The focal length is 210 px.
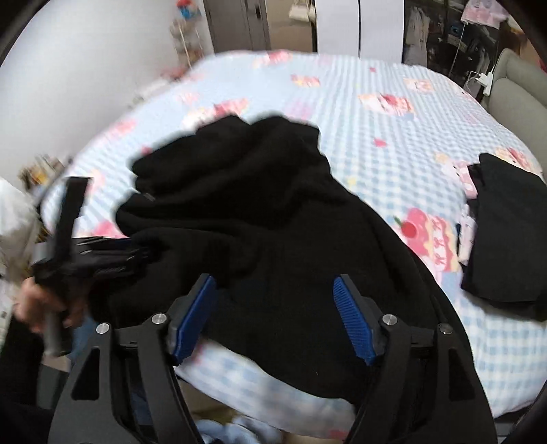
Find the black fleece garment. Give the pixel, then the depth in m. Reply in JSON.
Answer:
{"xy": [260, 219], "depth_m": 0.285}

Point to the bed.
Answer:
(369, 137)

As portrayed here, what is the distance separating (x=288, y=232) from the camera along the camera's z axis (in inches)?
11.24

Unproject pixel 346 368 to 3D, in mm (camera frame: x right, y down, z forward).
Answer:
(81, 154, 179)

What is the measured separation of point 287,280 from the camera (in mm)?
252

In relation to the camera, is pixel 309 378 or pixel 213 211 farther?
pixel 213 211

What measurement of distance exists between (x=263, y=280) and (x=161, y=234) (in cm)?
13.5

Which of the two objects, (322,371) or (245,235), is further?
(245,235)

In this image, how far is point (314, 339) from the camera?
20.5 centimetres

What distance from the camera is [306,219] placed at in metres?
0.289

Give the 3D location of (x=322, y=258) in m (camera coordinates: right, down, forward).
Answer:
(0.065, 0.042, 0.260)

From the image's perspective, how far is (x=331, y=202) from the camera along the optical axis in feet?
0.955

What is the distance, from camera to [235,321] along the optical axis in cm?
22.6

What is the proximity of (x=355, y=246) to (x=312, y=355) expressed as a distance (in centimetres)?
14.5

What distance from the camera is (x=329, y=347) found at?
0.197 metres

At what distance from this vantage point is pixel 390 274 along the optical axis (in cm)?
23.2

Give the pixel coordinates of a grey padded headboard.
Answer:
[520,96]

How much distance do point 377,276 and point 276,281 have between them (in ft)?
0.419
